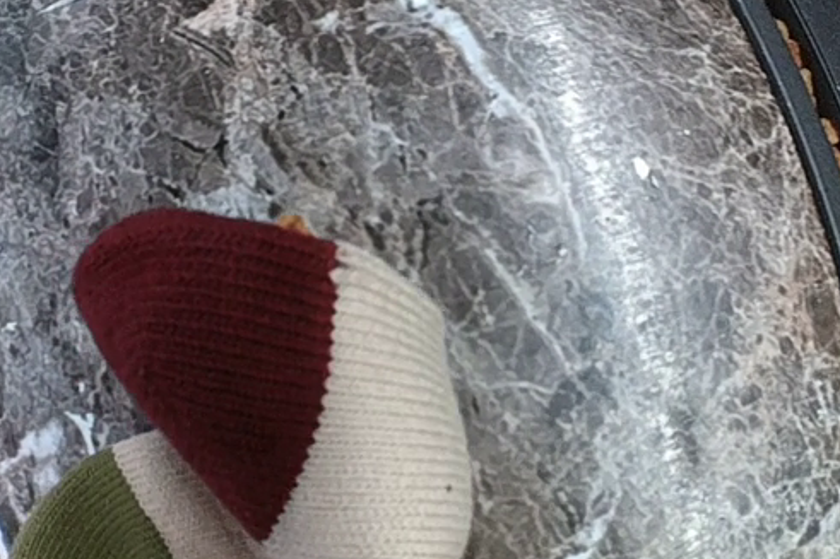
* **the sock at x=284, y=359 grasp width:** 4.2 cm
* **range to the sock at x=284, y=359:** 7.2 cm
